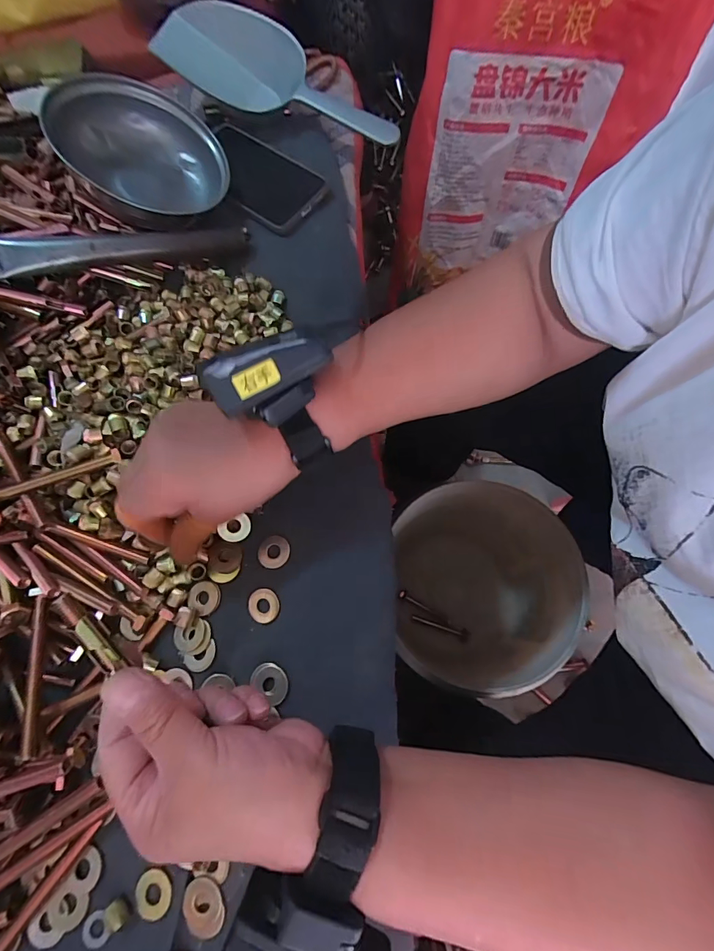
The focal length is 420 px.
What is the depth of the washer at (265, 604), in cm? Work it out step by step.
Edges: (264, 588), (263, 625)
Physical size ≈ 2.7 cm
Apparent size = √((264 − 263)² + (625 − 588)²) = 37 px
Depth = focal length × physical size / apparent size = 420 × 2.7 / 37 = 30.6 cm
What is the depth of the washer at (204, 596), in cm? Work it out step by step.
Edges: (204, 580), (204, 617)
Physical size ≈ 2.7 cm
Apparent size = 617 − 580 = 37 px
Depth = focal length × physical size / apparent size = 420 × 2.7 / 37 = 30.6 cm
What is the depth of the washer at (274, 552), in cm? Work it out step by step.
Edges: (274, 535), (274, 569)
Physical size ≈ 2.5 cm
Apparent size = 569 − 535 = 34 px
Depth = focal length × physical size / apparent size = 420 × 2.5 / 34 = 30.9 cm
